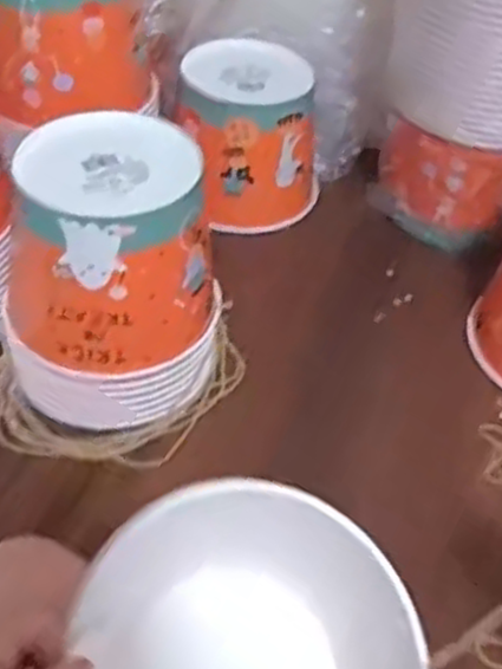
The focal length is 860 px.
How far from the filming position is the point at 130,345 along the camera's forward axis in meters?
0.62

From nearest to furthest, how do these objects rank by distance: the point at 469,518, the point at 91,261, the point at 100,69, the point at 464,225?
1. the point at 91,261
2. the point at 469,518
3. the point at 100,69
4. the point at 464,225

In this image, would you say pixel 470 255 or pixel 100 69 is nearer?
pixel 100 69

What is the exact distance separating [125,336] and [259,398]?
0.14 metres

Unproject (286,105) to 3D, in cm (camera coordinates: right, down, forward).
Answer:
(3.3, -21.0, 77.0)

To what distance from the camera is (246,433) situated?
68.0 centimetres

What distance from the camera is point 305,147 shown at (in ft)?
2.68

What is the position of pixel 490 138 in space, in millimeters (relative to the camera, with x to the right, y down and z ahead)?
(217, -177, 756)

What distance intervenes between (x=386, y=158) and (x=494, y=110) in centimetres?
14.1

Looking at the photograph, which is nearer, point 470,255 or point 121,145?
point 121,145

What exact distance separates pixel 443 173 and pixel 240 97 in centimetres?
20.3

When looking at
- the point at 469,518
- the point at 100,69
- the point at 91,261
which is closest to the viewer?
the point at 91,261

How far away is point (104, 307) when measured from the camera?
0.59 meters

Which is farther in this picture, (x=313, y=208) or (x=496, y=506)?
(x=313, y=208)

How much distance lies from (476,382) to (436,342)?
0.05 metres

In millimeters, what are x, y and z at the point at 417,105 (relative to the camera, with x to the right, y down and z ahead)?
(153, -210, 766)

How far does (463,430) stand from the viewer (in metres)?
0.69

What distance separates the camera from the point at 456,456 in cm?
67.9

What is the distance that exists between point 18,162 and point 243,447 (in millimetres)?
271

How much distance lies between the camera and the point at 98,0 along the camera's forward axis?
0.68 metres

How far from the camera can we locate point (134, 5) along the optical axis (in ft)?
2.31

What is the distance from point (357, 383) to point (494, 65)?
0.30 meters

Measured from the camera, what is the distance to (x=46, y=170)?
0.58 m
